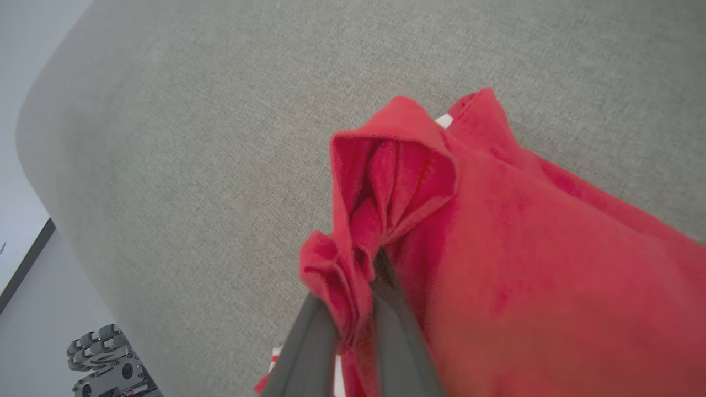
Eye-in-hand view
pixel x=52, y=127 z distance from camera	11.1 in
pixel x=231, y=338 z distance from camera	6.5 in
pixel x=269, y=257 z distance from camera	6.5 in
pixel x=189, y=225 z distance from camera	7.5 in
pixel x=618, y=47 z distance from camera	5.7 in
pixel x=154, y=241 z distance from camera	7.9 in
